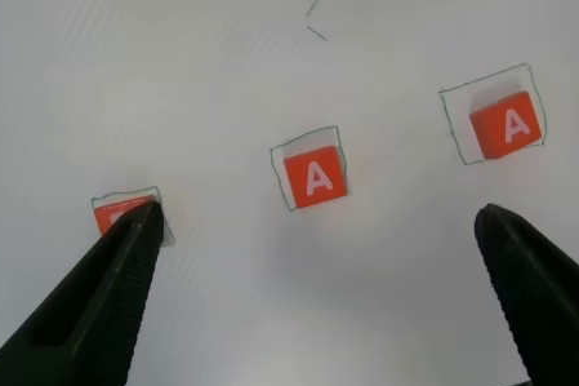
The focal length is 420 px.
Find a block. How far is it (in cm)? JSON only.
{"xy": [504, 123], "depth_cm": 23.6}
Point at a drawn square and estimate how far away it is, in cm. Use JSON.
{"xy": [464, 98], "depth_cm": 24.7}
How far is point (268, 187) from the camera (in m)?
0.249
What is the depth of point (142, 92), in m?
0.234
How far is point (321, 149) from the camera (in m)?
0.232
